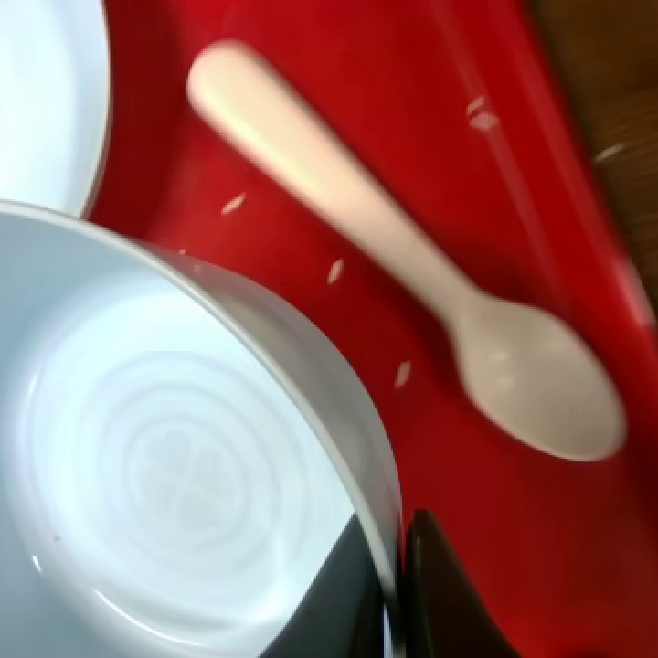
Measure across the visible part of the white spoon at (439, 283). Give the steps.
Real span ~ 16.5 cm
Opposite edges: (206, 50), (609, 453)
Apparent span = sqrt((609 - 206)**2 + (453 - 50)**2) = 570 px
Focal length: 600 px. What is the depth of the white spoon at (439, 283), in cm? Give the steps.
Depth = focal length * real span / apparent span = 600 * 16.5 / 570 = 17.4 cm
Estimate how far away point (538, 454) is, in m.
0.178
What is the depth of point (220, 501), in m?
0.150
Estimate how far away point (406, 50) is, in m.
0.177
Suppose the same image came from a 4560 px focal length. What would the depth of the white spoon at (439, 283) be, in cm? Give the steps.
Depth = focal length * real span / apparent span = 4560 * 16.5 / 570 = 132.0 cm
